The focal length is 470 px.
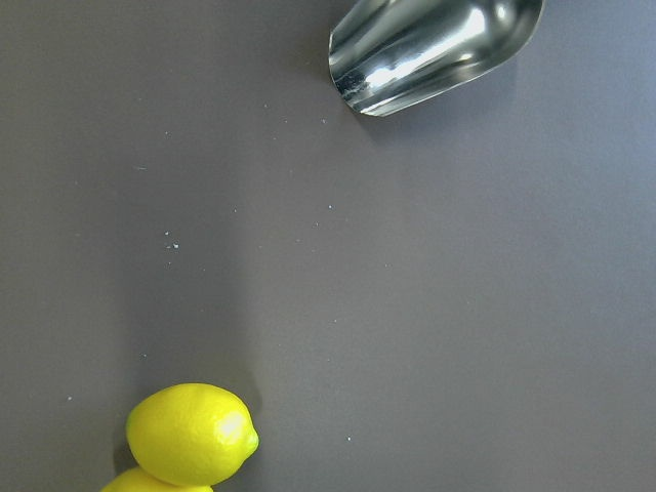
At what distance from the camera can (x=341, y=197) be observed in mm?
354

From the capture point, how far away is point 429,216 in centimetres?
35.6

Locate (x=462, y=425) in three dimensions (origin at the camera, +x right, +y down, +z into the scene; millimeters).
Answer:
(104, 142, 370)

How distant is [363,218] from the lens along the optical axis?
0.355 meters

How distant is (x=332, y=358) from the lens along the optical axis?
0.363 metres

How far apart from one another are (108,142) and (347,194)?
0.588 feet

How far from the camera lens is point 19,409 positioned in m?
0.359

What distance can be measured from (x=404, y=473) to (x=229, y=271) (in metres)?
0.209

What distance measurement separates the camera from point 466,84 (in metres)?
0.350

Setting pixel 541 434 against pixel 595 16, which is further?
pixel 541 434

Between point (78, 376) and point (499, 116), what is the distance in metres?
0.372

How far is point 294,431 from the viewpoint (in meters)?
0.366

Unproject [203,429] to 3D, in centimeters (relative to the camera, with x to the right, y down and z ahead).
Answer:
(-8.3, 12.2, 31.1)

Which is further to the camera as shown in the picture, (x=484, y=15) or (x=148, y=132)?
(x=148, y=132)

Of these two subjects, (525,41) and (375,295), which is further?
(375,295)

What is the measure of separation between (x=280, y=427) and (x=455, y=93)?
0.937 feet

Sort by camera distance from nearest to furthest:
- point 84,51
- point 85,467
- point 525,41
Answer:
1. point 525,41
2. point 84,51
3. point 85,467

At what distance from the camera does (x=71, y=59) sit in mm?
341

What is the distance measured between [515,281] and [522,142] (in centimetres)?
10.4

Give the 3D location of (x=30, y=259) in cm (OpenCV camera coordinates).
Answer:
(-22.1, 1.1, 35.0)

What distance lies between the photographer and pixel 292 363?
0.362m

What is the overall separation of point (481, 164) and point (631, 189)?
11.7 centimetres

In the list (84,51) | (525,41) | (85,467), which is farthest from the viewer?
(85,467)
